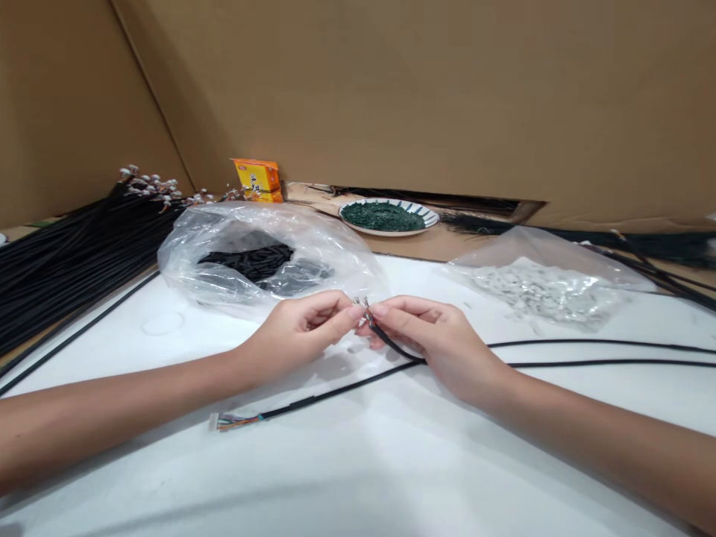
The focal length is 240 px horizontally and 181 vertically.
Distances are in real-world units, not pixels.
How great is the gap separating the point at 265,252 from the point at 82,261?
22.6cm

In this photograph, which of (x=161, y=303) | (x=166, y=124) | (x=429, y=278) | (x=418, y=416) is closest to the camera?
(x=418, y=416)

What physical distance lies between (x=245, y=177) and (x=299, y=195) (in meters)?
0.147

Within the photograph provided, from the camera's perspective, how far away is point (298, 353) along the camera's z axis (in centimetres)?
15.3

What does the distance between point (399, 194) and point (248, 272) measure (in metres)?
0.452

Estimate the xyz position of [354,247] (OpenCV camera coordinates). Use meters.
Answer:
(-0.006, -0.034, 0.288)

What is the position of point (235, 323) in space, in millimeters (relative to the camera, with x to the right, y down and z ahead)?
(-132, 78, 235)

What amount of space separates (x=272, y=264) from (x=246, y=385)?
0.662 ft

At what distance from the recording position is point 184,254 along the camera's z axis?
0.225m

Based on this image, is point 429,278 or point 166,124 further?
point 166,124

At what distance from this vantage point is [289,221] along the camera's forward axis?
0.254 meters

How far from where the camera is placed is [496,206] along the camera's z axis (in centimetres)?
53.6

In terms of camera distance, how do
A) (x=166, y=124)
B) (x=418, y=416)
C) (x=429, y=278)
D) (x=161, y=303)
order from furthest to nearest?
1. (x=166, y=124)
2. (x=429, y=278)
3. (x=161, y=303)
4. (x=418, y=416)

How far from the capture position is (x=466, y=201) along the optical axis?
57.0cm

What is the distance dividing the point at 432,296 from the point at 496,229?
0.850 ft

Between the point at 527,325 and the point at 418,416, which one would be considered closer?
the point at 418,416

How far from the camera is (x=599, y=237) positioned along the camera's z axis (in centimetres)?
44.9

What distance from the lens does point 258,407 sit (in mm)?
171

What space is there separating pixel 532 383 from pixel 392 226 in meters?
0.337

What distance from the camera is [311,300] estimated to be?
17.4 centimetres

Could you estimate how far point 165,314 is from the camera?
0.776ft

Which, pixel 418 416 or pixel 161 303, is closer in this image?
pixel 418 416

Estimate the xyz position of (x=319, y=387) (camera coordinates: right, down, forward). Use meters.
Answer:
(-0.033, 0.132, 0.190)
